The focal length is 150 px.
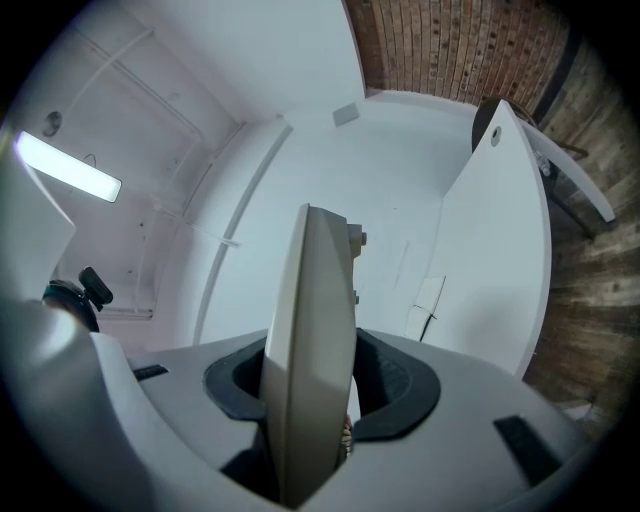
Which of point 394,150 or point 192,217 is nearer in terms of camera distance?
point 394,150

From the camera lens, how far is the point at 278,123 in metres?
1.272

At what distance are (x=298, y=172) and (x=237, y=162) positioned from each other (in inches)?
31.68

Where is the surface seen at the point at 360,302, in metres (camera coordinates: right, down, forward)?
(0.200, 0.250, 0.755)

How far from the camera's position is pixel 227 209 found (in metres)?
1.182

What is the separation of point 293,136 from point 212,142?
3.845ft

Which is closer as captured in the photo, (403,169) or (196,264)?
(403,169)

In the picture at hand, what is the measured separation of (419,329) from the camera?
0.496 m

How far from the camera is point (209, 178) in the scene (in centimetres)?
144.1

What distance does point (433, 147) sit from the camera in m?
0.773

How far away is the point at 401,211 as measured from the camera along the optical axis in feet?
2.549

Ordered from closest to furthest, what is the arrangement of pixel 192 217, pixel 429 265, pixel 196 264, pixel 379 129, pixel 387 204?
pixel 429 265 < pixel 387 204 < pixel 379 129 < pixel 196 264 < pixel 192 217

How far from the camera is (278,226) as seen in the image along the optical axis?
102.4 centimetres

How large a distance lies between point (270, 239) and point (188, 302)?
110.4 cm

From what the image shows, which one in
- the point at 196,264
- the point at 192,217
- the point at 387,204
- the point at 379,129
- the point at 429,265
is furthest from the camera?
the point at 192,217

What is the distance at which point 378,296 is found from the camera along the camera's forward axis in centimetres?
73.2

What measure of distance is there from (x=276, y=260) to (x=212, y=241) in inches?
28.12

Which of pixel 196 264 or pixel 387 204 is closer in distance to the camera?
pixel 387 204

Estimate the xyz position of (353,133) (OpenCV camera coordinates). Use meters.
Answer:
(0.252, -0.973, 1.010)

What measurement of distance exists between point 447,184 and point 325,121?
109.2 centimetres

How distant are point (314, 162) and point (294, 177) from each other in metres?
0.193

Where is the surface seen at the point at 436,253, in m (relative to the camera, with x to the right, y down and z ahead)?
(0.558, -0.006, 0.636)

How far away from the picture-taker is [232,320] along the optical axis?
100.1 cm
